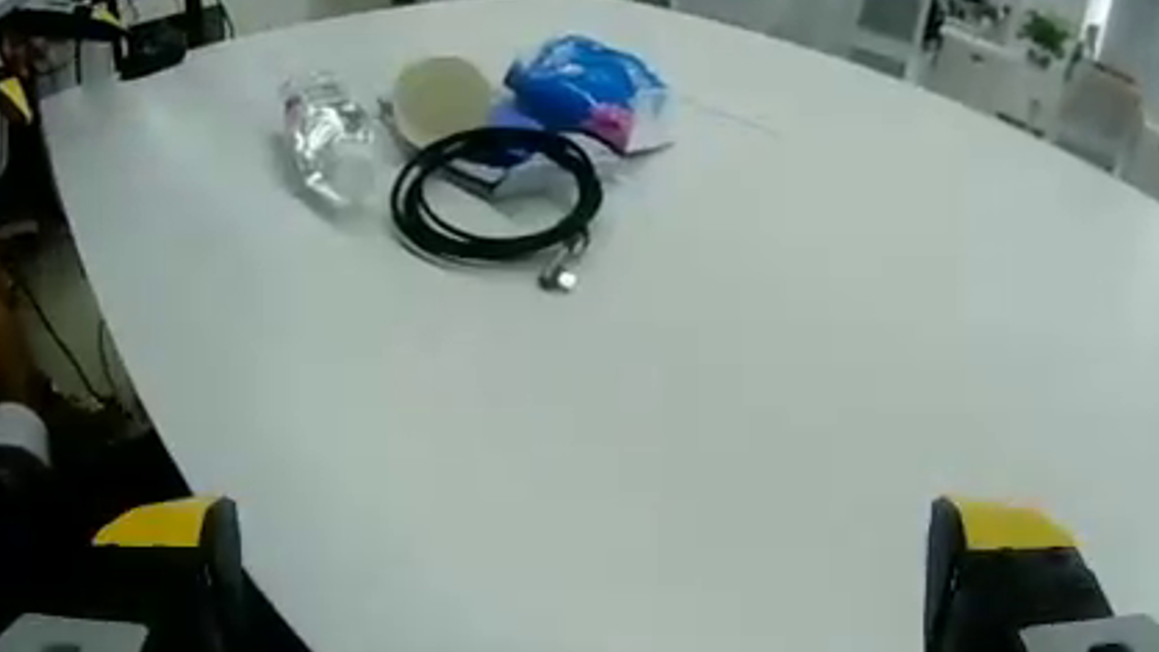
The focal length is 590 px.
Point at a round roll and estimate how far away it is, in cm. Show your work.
Pixel: (445, 98)
Opposite edges: (392, 112), (487, 80)
Size in the image = √((487 - 392)² + (112 - 80)²) = 100 px
Real size ≈ 7.0 cm
Distance = focal length · real size / size in the image = 590 · 7.0 / 100 = 41.3 cm
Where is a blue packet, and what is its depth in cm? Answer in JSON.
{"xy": [586, 90], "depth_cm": 45.8}
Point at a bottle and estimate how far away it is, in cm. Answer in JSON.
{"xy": [323, 137], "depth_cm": 34.9}
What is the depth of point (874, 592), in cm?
17.0
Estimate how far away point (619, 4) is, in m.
1.171
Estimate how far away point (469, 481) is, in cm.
20.7
